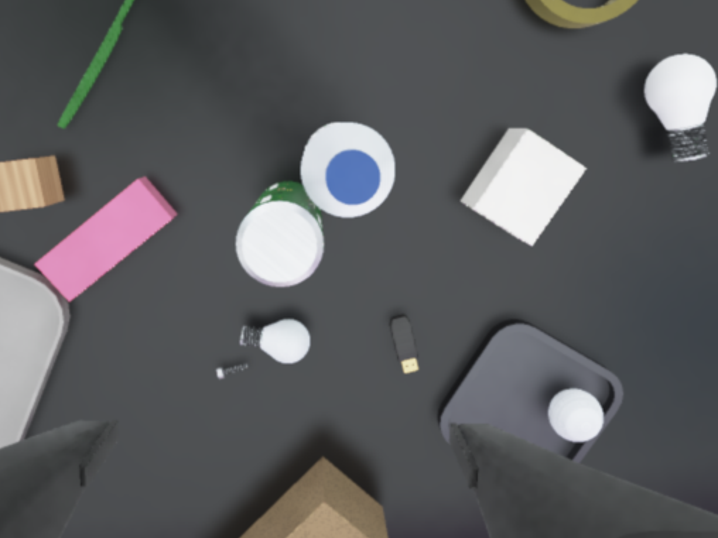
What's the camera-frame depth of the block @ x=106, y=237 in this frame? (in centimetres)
Roughly 46.9 centimetres.

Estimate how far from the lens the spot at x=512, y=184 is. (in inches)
The camera is 18.0 inches from the spot at x=512, y=184.

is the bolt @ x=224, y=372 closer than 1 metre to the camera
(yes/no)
yes

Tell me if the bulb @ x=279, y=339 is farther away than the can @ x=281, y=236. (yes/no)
yes

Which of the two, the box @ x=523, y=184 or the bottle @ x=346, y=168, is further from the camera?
Looks like the box.

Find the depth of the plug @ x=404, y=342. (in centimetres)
That's 51.8 centimetres.

